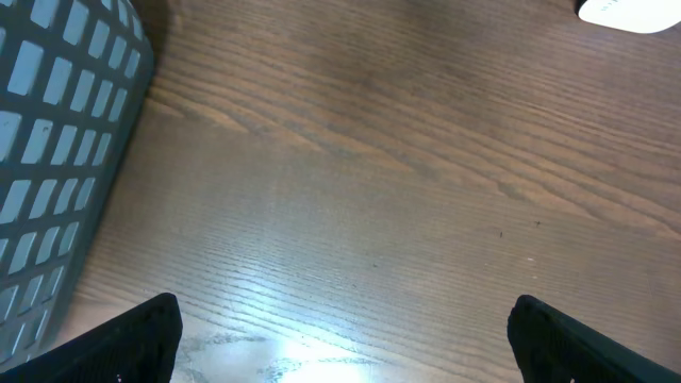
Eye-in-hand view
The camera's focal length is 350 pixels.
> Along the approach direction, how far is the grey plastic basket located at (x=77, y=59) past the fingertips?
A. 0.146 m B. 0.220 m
A
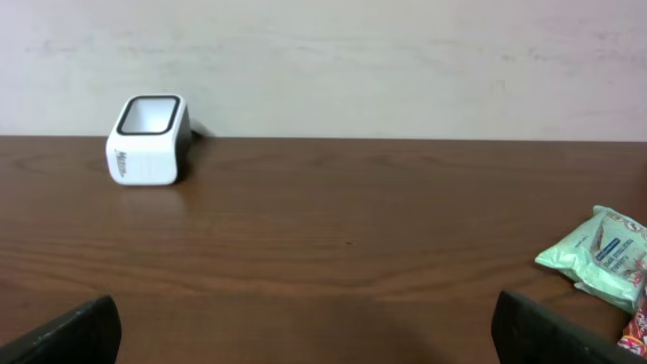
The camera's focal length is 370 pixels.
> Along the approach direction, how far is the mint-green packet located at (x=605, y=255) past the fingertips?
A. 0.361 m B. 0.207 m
B
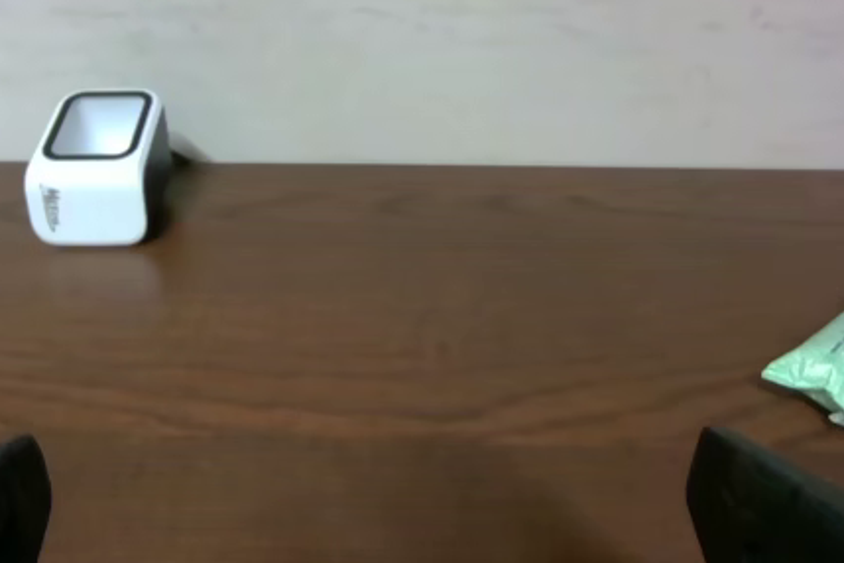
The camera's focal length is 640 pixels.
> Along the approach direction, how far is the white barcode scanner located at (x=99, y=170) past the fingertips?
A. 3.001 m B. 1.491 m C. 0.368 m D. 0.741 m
C
